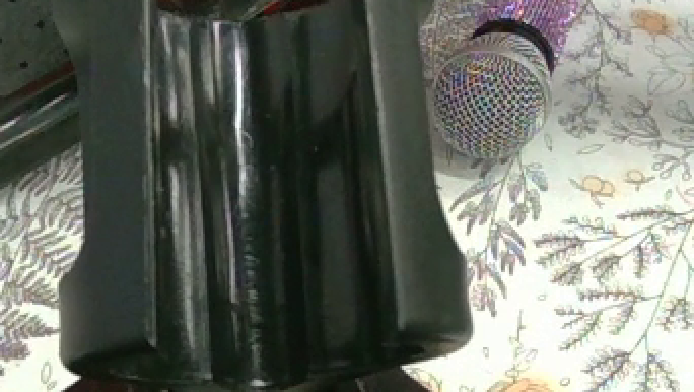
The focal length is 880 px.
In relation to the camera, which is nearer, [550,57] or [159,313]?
[159,313]

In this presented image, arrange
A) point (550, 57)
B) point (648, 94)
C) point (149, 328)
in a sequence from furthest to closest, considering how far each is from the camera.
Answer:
1. point (648, 94)
2. point (550, 57)
3. point (149, 328)

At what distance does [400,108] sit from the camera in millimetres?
80

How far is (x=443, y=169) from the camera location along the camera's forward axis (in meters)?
0.395

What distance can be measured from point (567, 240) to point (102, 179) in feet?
1.037

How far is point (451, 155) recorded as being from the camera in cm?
40.2

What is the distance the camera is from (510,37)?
387mm

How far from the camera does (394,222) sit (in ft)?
0.248

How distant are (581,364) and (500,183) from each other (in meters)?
0.092

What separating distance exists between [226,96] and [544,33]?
333mm

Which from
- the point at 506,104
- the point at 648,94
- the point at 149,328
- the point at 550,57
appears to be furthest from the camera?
the point at 648,94

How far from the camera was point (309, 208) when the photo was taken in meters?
0.085

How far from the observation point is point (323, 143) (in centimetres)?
8.5

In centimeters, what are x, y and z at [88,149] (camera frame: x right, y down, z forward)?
(-2.4, -0.4, 7.8)

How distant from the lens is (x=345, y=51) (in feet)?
0.281

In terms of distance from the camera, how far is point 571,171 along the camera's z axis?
39.8cm

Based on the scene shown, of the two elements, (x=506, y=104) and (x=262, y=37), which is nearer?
(x=262, y=37)

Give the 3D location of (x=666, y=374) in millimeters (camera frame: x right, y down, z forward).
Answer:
(117, 66, 331)

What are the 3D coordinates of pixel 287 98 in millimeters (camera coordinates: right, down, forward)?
(-6, -10, 88)

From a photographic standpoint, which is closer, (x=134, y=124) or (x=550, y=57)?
(x=134, y=124)

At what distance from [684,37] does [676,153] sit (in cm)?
8.9

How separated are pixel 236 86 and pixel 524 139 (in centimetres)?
30.8
